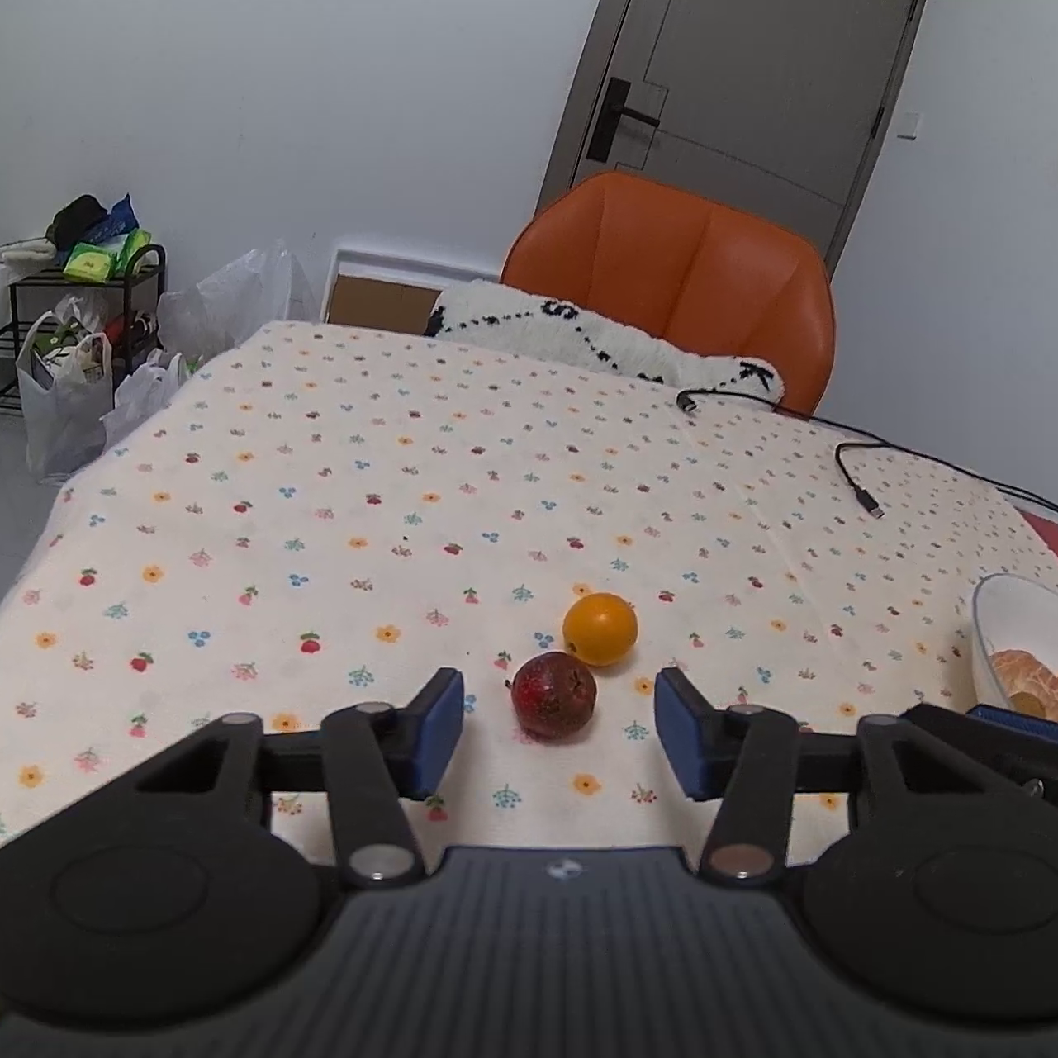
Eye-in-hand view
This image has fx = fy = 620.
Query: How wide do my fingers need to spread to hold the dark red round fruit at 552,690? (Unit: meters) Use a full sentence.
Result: The real-world width of the dark red round fruit at 552,690 is close to 0.025 m.
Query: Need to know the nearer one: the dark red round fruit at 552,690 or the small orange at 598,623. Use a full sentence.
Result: Comparing the dark red round fruit at 552,690 with the small orange at 598,623, the nearer to the camera is the dark red round fruit.
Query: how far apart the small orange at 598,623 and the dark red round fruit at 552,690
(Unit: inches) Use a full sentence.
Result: The straight-line distance between the small orange at 598,623 and the dark red round fruit at 552,690 is 1.4 in.
